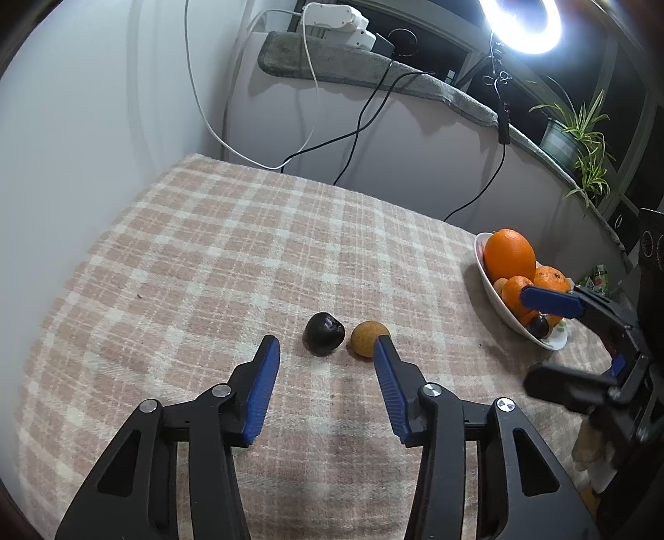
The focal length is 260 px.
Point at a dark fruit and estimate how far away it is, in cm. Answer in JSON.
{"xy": [323, 334], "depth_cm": 15.5}
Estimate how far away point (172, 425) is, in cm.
6.1
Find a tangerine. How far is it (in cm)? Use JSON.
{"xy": [508, 252], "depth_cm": 23.0}
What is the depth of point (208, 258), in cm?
18.6
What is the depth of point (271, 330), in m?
0.162
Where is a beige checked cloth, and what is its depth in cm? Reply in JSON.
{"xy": [222, 256], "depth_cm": 19.2}
